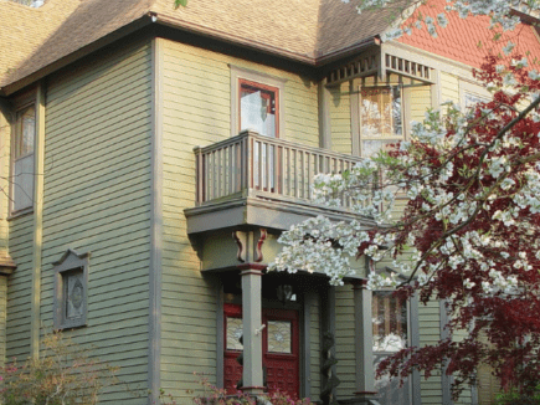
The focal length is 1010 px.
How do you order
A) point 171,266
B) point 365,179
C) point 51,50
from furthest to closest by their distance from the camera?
point 51,50 > point 171,266 > point 365,179

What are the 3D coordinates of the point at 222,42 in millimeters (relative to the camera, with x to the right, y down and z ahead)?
(-729, -2469, 15750)

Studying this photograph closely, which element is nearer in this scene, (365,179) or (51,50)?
(365,179)

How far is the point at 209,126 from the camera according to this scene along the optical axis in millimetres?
15450

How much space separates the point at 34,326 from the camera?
1644 cm

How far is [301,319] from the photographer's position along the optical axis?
16089mm

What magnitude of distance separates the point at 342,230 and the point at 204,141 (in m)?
4.49

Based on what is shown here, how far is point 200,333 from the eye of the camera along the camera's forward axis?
47.9 feet

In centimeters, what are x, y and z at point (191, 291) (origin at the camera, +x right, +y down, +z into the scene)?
(-113, 128, 1459)

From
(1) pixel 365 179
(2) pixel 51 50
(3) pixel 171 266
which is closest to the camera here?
(1) pixel 365 179

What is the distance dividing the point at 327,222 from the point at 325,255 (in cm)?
83

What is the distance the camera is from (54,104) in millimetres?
17121

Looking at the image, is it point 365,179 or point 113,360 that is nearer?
point 365,179

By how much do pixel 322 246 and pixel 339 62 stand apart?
5682mm

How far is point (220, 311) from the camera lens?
14906 millimetres

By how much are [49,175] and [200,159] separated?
3328 millimetres

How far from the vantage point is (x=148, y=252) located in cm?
1441

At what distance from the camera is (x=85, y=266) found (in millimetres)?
15716

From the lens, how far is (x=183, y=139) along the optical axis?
15.0 meters

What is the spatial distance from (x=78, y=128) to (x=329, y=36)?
14.6 ft

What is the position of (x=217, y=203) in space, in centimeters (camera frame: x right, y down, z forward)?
(-73, 1, 1426)

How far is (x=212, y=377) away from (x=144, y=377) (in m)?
1.07
